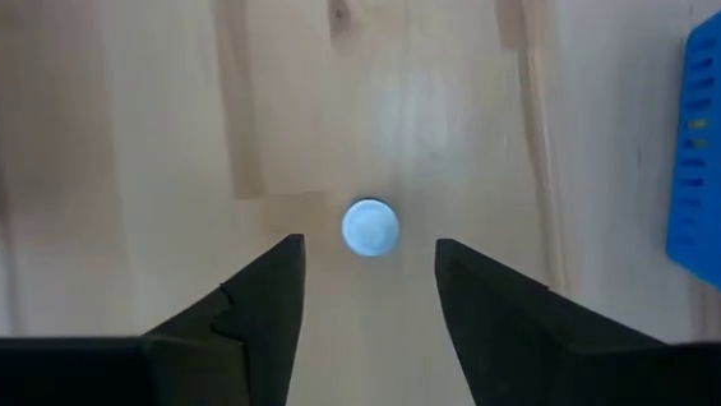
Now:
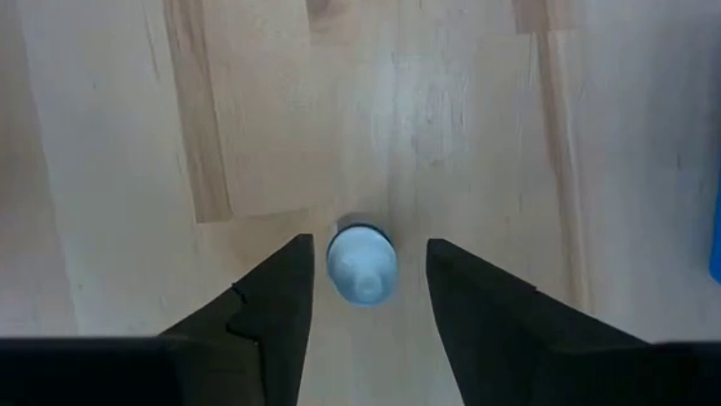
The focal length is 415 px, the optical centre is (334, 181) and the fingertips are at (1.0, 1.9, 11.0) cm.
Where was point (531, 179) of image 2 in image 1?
[513, 170]
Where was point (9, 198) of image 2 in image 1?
[85, 182]
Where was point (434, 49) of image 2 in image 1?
[434, 61]
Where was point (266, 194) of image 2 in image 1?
[293, 177]
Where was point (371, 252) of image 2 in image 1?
[378, 215]
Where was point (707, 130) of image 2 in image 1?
[663, 132]
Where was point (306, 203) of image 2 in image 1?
[326, 184]
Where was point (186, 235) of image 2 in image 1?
[226, 209]
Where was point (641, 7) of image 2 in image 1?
[605, 28]
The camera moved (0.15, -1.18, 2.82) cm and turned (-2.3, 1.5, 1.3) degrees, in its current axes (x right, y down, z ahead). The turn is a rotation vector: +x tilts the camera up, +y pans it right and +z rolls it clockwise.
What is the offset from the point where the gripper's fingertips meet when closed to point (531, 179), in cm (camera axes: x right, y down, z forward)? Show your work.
Same point in image 1: (513, 170)
Lens distortion: small
Without the rotation = (513, 170) rotated by (2.3, -1.5, -1.3) degrees = (500, 150)
Disparity in x = 500 − 531 = -31 px
Pixels from centre = 500 − 334 = 166 px
Depth = (focal length × move right − pixels from centre × move ahead) / disparity = (415 × 0.15 − 166 × 2.82) / (-31) = (62.25 − 468.12) / (-31) = -405.87 / (-31) = 13.1 cm
Right of the camera = (x − centre x) × depth / focal length = (531 − 334) × 13.1 / 415 = 6.2 cm
Down from the camera = (y − centre y) × depth / focal length = (179 − 181) × 13.1 / 415 = -0.1 cm
From the fingertips = (right, down, depth) − fingertips = (6.2, -0.1, 13.1) − (1.0, 1.9, 11.0) = (5.2, -2.0, 2.1) cm
Between the fingers? no
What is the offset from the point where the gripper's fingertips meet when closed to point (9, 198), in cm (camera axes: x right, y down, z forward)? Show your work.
Same point in image 1: (85, 182)
Lens distortion: small
Without the rotation = (85, 182) rotated by (2.3, -1.5, -1.3) degrees = (70, 171)
Disparity in x = 70 − 9 = 61 px
Pixels from centre = 70 − 334 = -264 px
Depth = (focal length × move right − pixels from centre × move ahead) / disparity = (415 × 0.15 − (-264) × 2.82) / 61 = (62.25 − (-744.48)) / 61 = 806.73 / 61 = 13.2 cm
Right of the camera ≈ -10.5 cm
Down from the camera ≈ 0.5 cm
From the fingertips = (right, down, depth) − fingertips = (-10.5, 0.5, 13.2) − (1.0, 1.9, 11.0) = (-11.5, -1.4, 2.2) cm
Between the fingers? no
